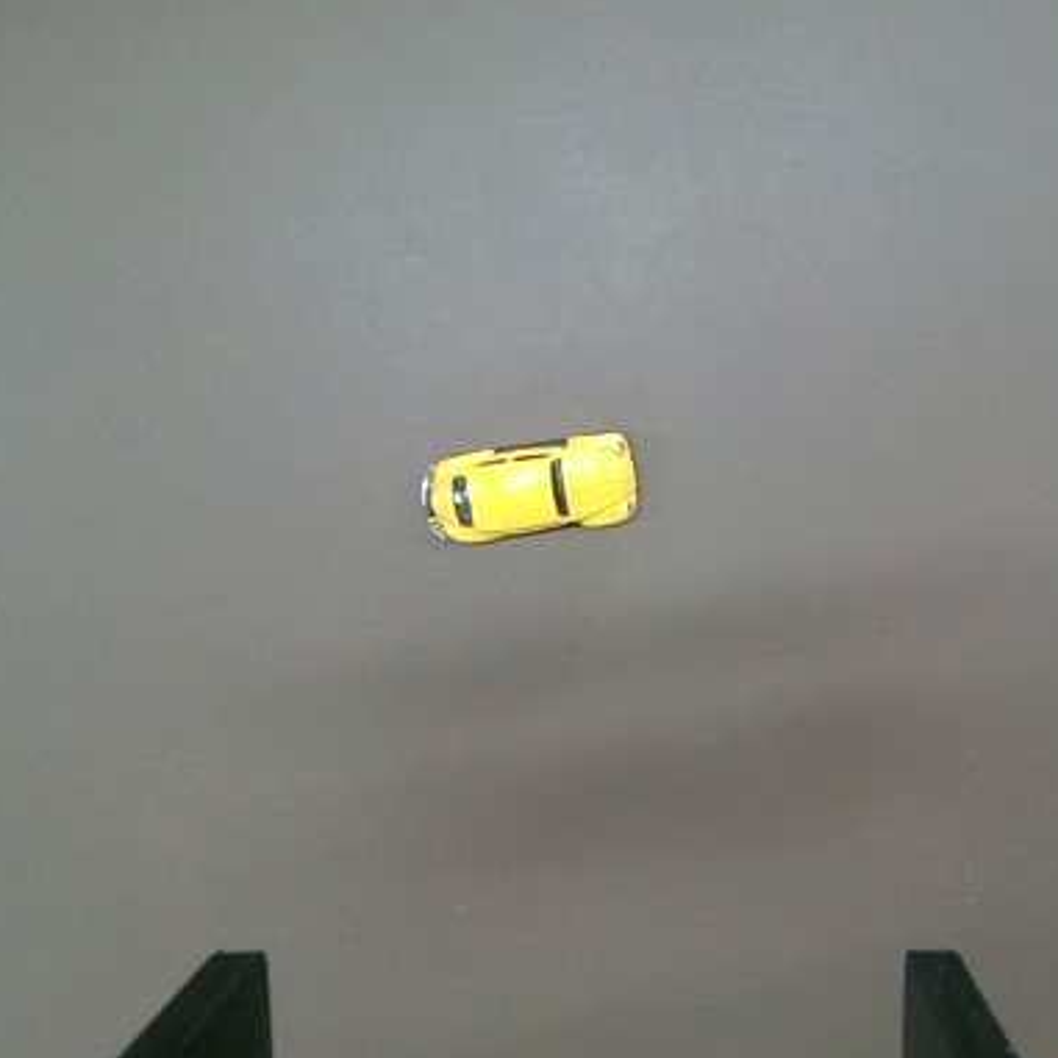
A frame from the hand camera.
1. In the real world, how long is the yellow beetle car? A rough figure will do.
11 centimeters
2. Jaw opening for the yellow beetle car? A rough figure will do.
4 centimeters
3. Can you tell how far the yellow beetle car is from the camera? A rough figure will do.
54 centimeters
